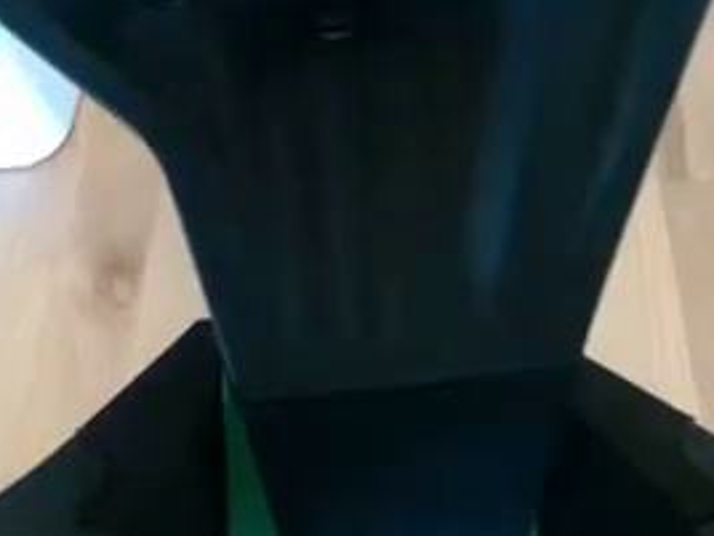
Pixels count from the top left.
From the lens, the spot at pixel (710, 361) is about 346mm away.
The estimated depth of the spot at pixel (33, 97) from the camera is 423mm.
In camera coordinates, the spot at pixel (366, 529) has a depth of 80mm.
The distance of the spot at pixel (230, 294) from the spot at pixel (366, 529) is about 28mm.
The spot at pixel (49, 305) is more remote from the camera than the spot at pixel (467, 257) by 347mm.
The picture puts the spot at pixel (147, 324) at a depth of 395mm.
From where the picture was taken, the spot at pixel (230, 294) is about 65mm away.
